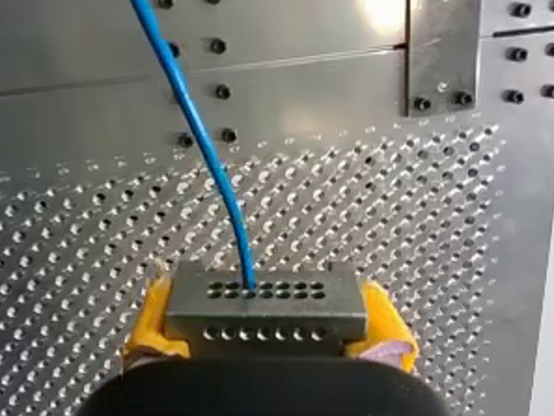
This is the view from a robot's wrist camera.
Which one is more distant from the lens: the point at (71, 402) or the point at (349, 69)? the point at (71, 402)
how far the point at (269, 226) from the point at (293, 56) 12.7 centimetres
Estimate depth: the point at (267, 168). 41.1 centimetres
At what distance from the camera does the point at (435, 79) appear? 40.2 centimetres
How far does the camera sit from the point at (269, 226)? 43.2 centimetres
How far apart, point to point, are the point at (349, 69) and the point at (71, 402)? 34.3 centimetres
From this vantage point, how far off is the point at (293, 56)? 38.5 centimetres
What's the depth of the point at (12, 336) in this frame? 42.7 centimetres
